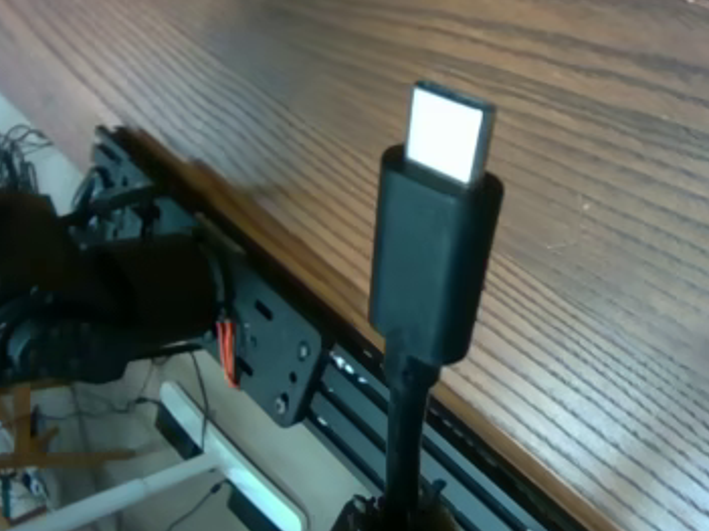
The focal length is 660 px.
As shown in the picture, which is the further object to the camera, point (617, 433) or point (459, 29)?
point (459, 29)

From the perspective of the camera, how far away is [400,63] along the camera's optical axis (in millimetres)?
316

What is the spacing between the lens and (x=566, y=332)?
0.274m

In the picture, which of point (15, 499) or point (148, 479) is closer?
point (148, 479)

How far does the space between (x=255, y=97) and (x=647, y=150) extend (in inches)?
8.93

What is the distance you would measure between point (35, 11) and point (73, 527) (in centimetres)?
150.7

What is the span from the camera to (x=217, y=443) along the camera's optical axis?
5.847 ft

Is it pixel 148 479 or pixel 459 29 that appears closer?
pixel 459 29

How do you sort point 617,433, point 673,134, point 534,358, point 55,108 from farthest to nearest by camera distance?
point 55,108 → point 534,358 → point 617,433 → point 673,134

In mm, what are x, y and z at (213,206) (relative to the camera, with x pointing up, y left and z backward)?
(36, 87, -423)

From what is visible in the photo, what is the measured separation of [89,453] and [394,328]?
2400 mm

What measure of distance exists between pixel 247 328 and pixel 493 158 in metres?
0.170

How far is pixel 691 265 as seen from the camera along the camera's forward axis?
9.32 inches

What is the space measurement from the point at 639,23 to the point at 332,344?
0.205 meters

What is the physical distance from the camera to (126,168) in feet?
1.445

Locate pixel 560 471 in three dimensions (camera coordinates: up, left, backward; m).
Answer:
(-0.092, -0.093, -0.283)

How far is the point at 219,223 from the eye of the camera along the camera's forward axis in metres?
0.409

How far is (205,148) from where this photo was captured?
425 millimetres

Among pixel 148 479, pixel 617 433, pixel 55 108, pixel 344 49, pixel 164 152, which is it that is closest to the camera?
pixel 617 433

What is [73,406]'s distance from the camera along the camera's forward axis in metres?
2.334

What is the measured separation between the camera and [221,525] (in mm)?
1866

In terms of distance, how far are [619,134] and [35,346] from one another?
25.8cm

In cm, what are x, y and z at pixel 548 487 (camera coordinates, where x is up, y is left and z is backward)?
(-10.1, -8.9, -28.8)
